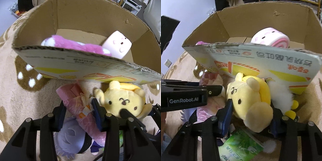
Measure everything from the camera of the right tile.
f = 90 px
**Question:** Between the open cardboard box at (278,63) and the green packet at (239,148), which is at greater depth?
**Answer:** The green packet.

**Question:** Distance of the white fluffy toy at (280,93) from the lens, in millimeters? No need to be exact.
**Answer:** ~107 millimeters.

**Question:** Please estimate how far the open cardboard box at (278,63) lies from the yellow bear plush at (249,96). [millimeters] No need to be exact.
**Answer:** ~48 millimeters.

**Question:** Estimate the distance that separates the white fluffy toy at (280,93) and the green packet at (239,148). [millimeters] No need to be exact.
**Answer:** ~105 millimeters.

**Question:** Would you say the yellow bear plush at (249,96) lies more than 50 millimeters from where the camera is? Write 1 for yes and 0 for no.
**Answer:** 1

